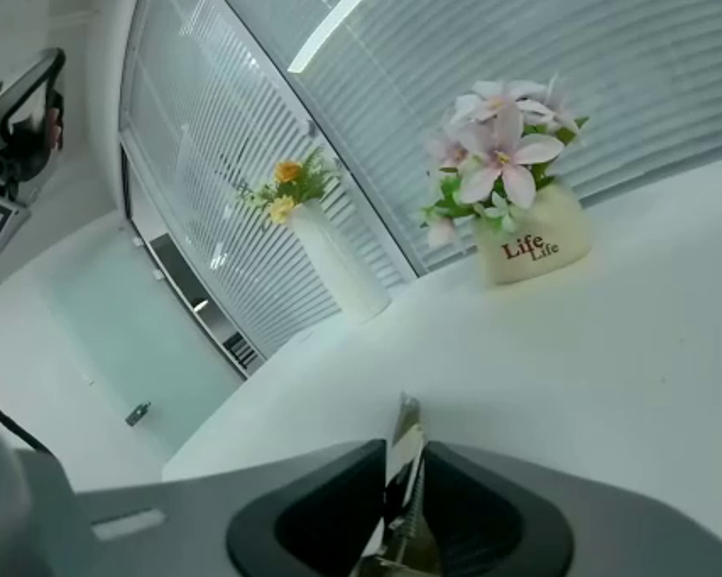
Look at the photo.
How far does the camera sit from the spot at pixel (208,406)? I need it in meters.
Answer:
1.800
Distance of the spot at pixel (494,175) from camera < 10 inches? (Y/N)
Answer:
Y
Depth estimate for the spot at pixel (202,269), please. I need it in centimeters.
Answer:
124.1
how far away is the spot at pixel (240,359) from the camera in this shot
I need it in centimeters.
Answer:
239.7
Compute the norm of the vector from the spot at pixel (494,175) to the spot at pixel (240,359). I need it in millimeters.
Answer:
2692
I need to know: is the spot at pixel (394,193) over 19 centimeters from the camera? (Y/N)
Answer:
Y
